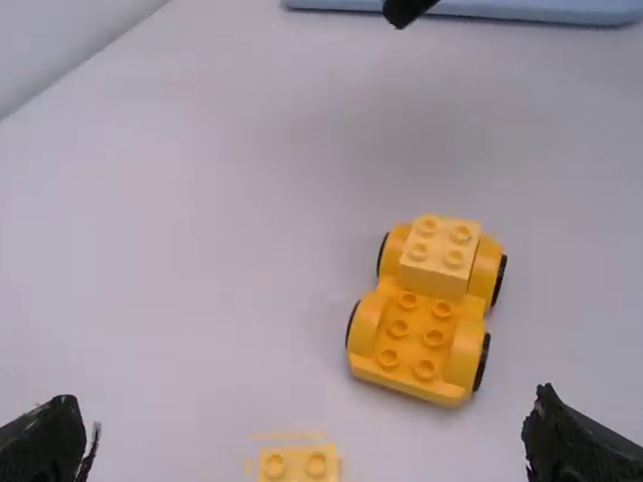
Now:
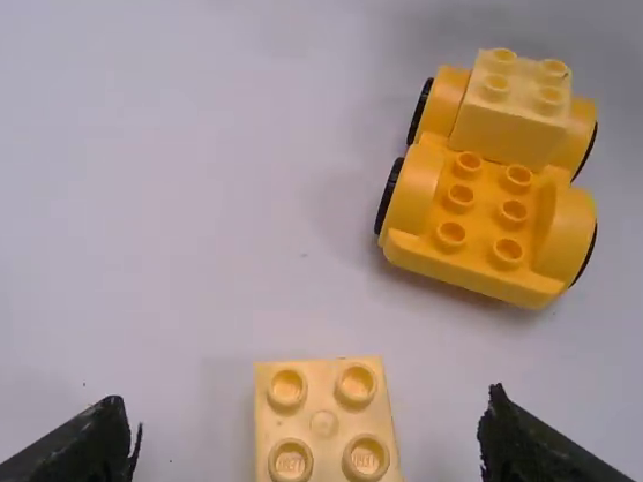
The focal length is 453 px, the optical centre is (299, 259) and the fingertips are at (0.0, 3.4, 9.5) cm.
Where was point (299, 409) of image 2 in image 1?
[282, 479]
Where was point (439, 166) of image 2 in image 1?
[381, 308]
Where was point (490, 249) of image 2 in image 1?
[413, 367]
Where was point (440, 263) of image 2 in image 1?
[382, 377]
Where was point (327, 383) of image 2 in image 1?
[298, 463]
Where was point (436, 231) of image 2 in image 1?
[378, 355]
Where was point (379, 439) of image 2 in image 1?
out of view
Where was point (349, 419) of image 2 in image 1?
out of view
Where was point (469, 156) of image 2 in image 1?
[409, 295]
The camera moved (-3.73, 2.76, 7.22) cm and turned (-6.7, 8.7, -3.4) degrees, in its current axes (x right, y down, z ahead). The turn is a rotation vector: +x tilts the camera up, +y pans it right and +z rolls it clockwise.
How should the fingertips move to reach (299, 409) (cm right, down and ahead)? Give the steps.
Same point in image 1: (282, 479)
Lens distortion: small
Without the rotation = (282, 479) rotated by (6.7, -8.7, 3.4) degrees = (203, 417)
Parallax in x = 203 − 299 = -96 px
Pixels from centre = 203 − 299 = -96 px
Depth = (focal length × move right − pixels from centre × move ahead) ÷ parallax = (453 × (-3.73) − (-96) × 7.22) ÷ (-96) = (-1689.69 − (-693.12)) ÷ (-96) = -996.57 ÷ (-96) = 10.4 cm
Right of the camera = (x − centre x) × depth ÷ focal length = (299 − 299) × 10.4 ÷ 453 = 0.0 cm
Down from the camera = (y − centre y) × depth ÷ focal length = (409 − 259) × 10.4 ÷ 453 = 3.4 cm
From the fingertips = (right, down, depth) − fingertips = (0.0, 3.4, 10.4) − (0.0, 3.4, 9.5) = (0.0, 0.0, 0.9) cm
Between the fingers? maybe
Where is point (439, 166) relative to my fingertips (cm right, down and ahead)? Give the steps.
Same point in image 1: (381, 308)
Lens distortion: small
Without the rotation = (381, 308) rotated by (6.7, -8.7, 3.4) degrees = (310, 257)
Parallax in x = 310 − 439 = -129 px
Pixels from centre = 310 − 299 = 11 px
Depth = (focal length × move right − pixels from centre × move ahead) ÷ parallax = (453 × (-3.73) − 11 × 7.22) ÷ (-129) = (-1689.69 − 79.42) ÷ (-129) = -1769.11 ÷ (-129) = 13.7 cm
Right of the camera = (x − centre x) × depth ÷ focal length = (439 − 299) × 13.7 ÷ 453 = 4.2 cm
Down from the camera = (y − centre y) × depth ÷ focal length = (166 − 259) × 13.7 ÷ 453 = -2.8 cm
From the fingertips = (right, down, depth) − fingertips = (4.2, -2.8, 13.7) − (0.0, 3.4, 9.5) = (4.2, -6.2, 4.2) cm
Between the fingers? no
